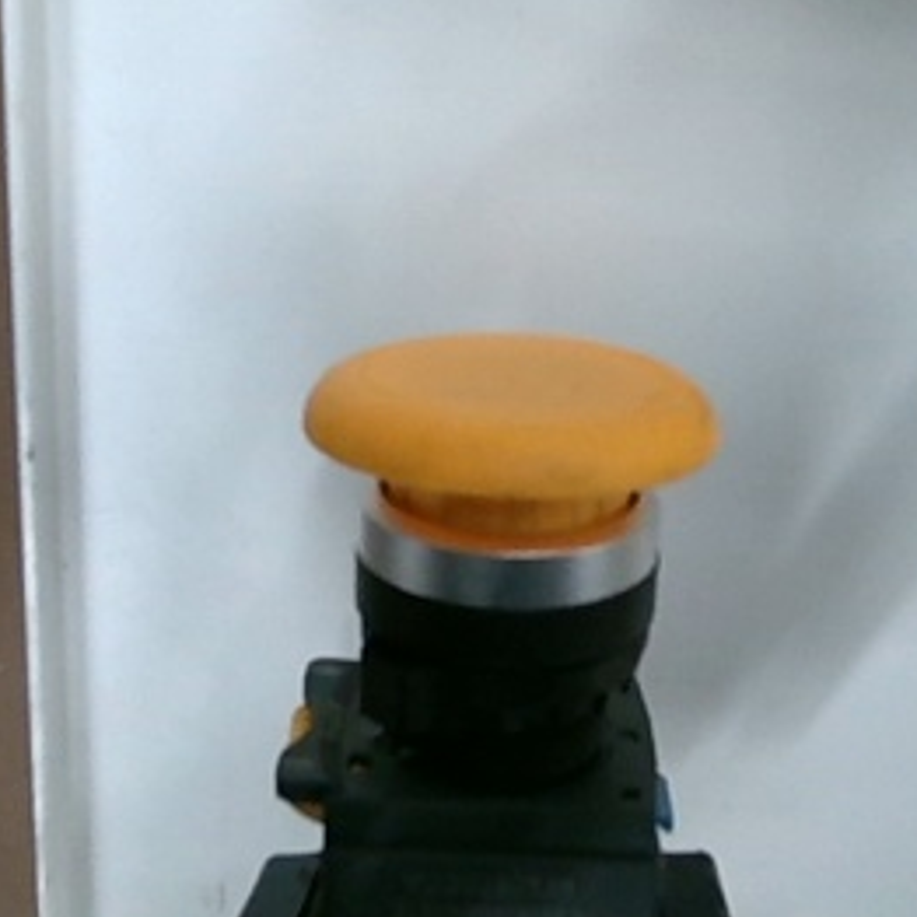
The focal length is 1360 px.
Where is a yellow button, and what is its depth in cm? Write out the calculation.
Pixel: (505, 439)
Endpoints: (313, 437), (715, 437)
Size in pixels = 715 - 313 = 402 px
Actual size ≈ 4.1 cm
Depth = focal length · actual size / size in pixels = 1360 · 4.1 / 402 = 13.9 cm
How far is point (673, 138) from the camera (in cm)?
23.1
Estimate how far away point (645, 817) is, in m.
0.139
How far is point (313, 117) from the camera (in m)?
0.226
